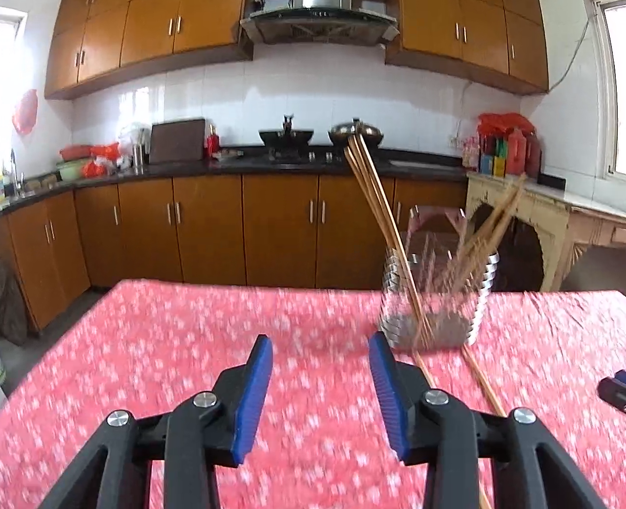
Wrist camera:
The depth of pixel (130, 170) is five feet.
Measured in 3D, the distance from pixel (253, 508) to pixel (143, 243) is five feet.
From where the picture was taken, pixel (197, 367) is about one foot away.
The distance between the lens and pixel (475, 29) is four feet.
Looking through the camera, pixel (397, 55) is about five feet away.
From pixel (397, 55) to pixel (475, 29) it is two feet.
Seen from the camera, of pixel (253, 508) and pixel (143, 243) the further one is pixel (143, 243).
